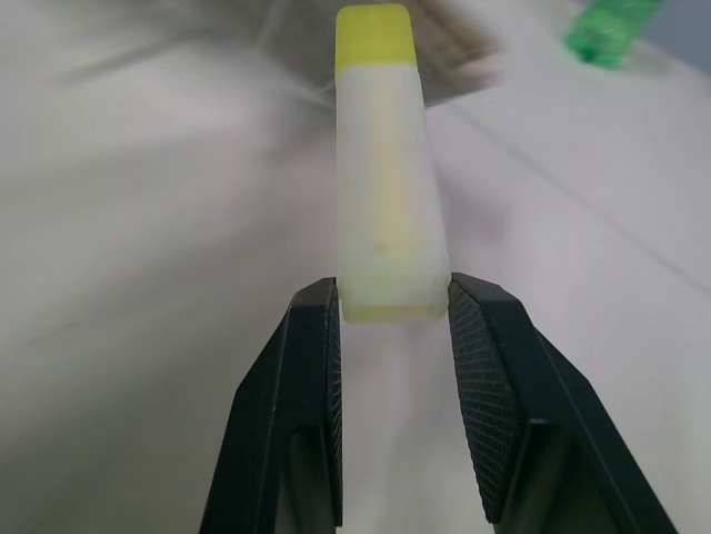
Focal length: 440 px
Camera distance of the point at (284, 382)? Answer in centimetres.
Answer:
Around 6.5 centimetres
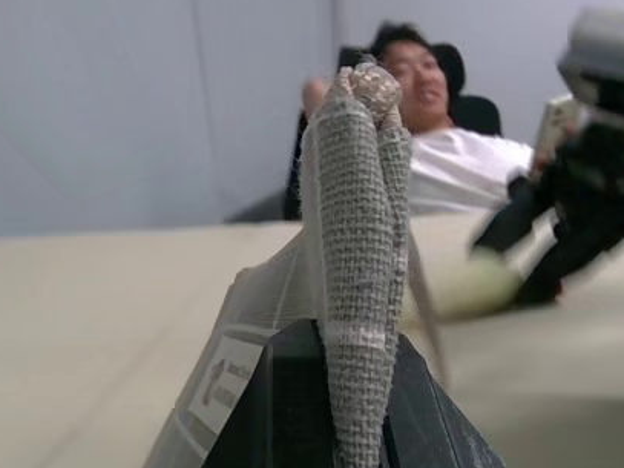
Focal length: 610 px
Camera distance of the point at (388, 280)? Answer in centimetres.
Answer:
Around 7.3 centimetres
